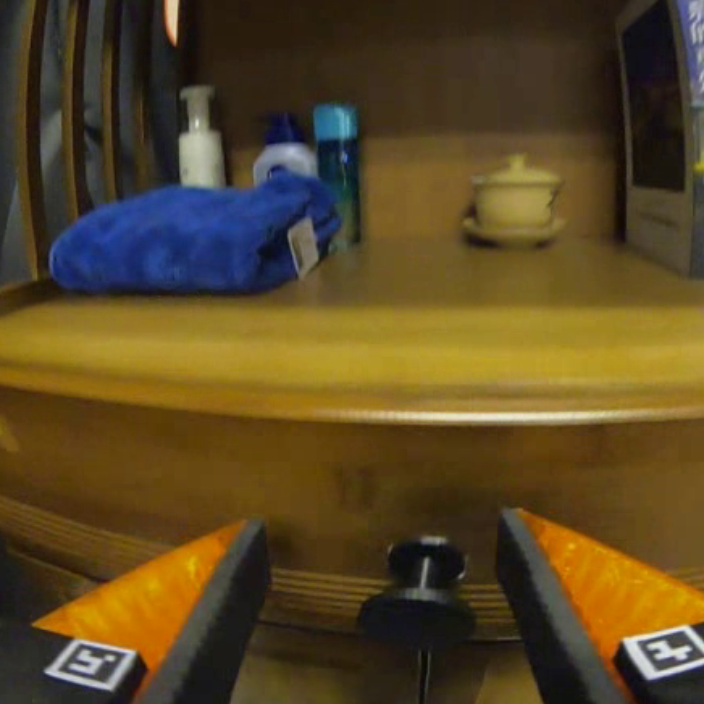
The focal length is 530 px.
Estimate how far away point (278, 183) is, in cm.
37.6
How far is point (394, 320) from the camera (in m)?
0.23
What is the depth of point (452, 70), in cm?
47.1
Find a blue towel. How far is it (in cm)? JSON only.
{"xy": [178, 239], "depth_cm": 28.2}
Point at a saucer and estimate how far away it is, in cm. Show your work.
Position in the image: (530, 234)
Edge pixels: (465, 231), (557, 232)
Size in the image = √((557 - 465)² + (232 - 231)²) = 92 px
Real size ≈ 7.3 cm
Depth = focal length · real size / size in the image = 530 · 7.3 / 92 = 42.1 cm
